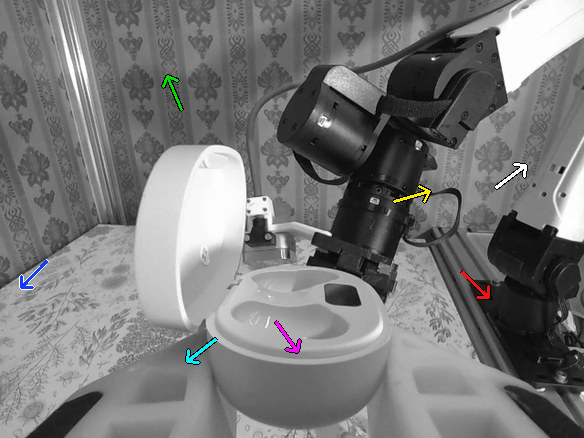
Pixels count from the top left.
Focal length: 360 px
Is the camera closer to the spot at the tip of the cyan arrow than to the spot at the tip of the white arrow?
Yes.
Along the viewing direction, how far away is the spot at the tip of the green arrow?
Around 27.7 inches.
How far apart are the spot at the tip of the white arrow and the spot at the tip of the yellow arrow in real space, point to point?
Around 7.2 inches.
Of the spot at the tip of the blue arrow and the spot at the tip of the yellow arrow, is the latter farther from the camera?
Yes.
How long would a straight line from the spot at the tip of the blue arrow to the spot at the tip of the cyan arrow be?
Around 25.6 inches.
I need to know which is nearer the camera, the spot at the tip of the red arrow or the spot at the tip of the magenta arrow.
The spot at the tip of the magenta arrow.
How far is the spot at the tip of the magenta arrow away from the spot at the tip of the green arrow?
Around 29.7 inches.
